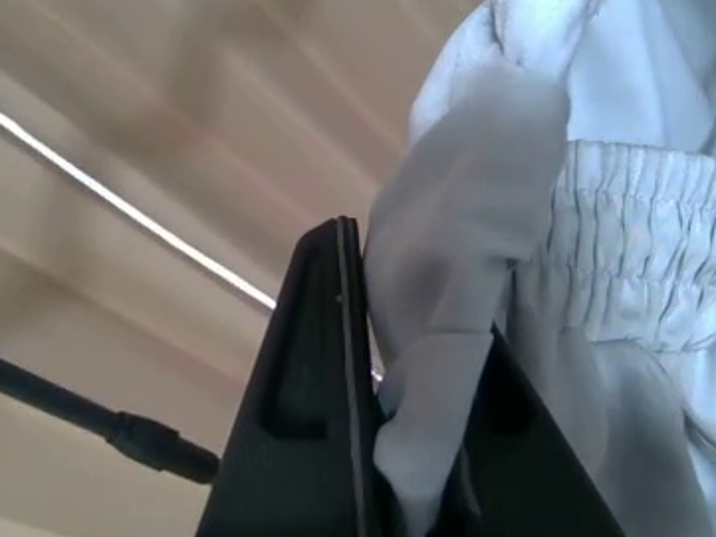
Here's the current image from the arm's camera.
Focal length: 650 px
farther of pixel (x=36, y=113) and pixel (x=254, y=220) - Pixel (x=254, y=220)
depth reading for pixel (x=326, y=86) - 692 millimetres
depth separation pixel (x=116, y=54) to pixel (x=207, y=185) - 101 millimetres
point-to-point distance pixel (x=254, y=220)–pixel (x=207, y=185) - 73 millimetres
point-to-point distance pixel (x=36, y=113)–pixel (x=207, y=296) - 264 millimetres
range to pixel (x=207, y=296) - 719 millimetres
